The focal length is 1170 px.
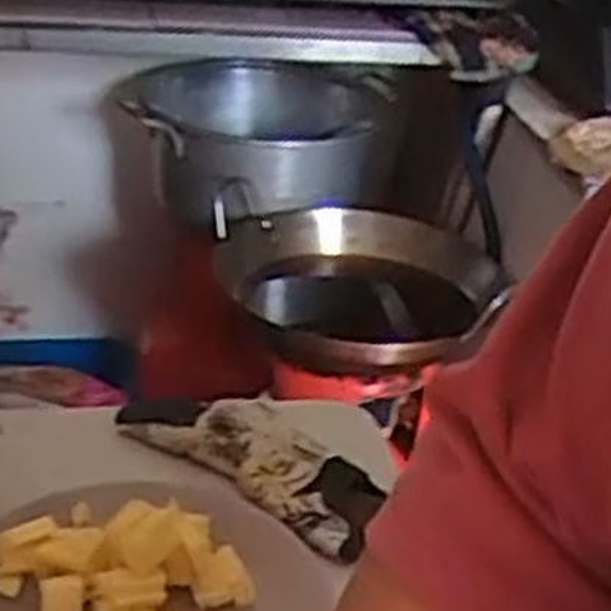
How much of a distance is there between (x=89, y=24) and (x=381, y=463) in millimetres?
605

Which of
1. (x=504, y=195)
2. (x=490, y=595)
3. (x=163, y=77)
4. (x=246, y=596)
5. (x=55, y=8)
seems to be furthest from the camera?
(x=163, y=77)

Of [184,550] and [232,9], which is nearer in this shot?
[184,550]

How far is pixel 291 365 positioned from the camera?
1.228m

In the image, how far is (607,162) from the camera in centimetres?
119.6

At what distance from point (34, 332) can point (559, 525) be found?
1.564 metres

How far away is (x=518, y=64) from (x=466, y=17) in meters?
0.088

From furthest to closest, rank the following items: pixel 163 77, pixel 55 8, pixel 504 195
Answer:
pixel 163 77 > pixel 504 195 > pixel 55 8

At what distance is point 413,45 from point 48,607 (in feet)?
2.700

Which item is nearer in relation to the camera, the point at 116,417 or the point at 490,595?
the point at 490,595

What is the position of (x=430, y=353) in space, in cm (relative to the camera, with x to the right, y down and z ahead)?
(12.8, 4.9, 119.6)

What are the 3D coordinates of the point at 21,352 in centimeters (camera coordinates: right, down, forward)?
(-42.6, 7.0, 175.7)

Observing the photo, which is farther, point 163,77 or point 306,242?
point 163,77

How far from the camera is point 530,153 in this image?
4.225 ft

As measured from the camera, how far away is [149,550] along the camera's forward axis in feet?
2.029

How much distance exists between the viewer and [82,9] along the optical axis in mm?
1174

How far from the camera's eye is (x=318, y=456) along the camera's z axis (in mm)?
750

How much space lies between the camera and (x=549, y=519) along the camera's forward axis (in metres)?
0.326

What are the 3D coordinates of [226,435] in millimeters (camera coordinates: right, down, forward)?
(-51, 84, 752)

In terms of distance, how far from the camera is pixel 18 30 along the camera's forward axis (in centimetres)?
117.4

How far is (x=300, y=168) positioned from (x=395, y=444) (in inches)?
13.67

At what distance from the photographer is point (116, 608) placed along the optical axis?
2.000ft

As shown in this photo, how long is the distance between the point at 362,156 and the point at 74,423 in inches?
27.79
